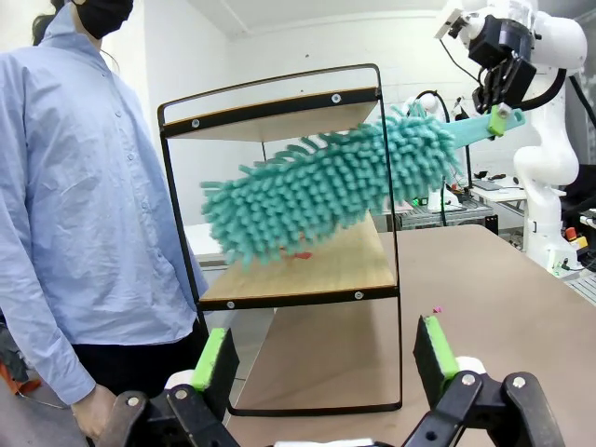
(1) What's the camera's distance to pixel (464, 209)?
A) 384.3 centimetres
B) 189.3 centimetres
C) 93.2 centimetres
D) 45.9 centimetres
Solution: B
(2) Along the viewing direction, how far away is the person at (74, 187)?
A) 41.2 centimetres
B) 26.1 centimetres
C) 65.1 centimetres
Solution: A
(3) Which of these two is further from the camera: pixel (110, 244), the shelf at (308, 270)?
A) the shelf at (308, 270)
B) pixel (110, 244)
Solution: B
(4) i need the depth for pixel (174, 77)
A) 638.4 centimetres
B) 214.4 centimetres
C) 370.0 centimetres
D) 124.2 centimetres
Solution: B
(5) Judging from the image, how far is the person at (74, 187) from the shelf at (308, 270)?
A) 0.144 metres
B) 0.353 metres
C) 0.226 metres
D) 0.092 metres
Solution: B
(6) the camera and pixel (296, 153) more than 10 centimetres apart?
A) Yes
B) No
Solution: A
